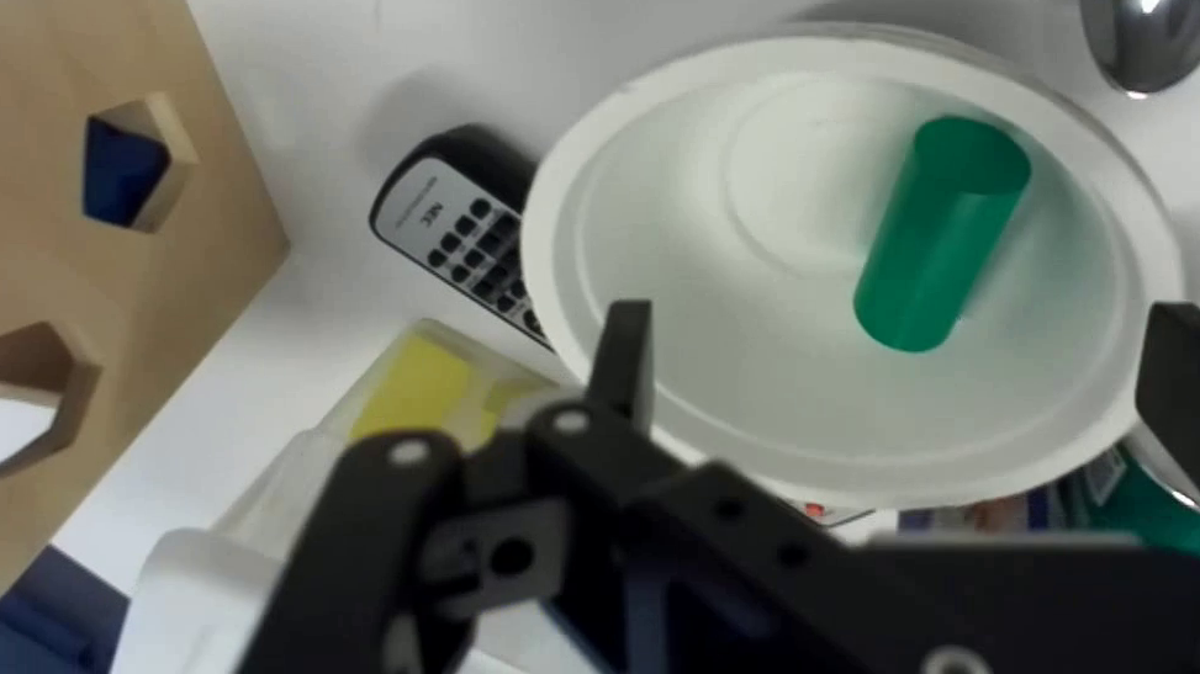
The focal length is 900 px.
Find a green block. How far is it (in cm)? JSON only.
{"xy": [940, 235], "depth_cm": 23.2}
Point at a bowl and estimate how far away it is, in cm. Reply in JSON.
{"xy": [730, 341], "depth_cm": 28.0}
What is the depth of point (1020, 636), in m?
0.08
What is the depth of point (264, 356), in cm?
38.5
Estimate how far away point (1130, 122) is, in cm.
23.3
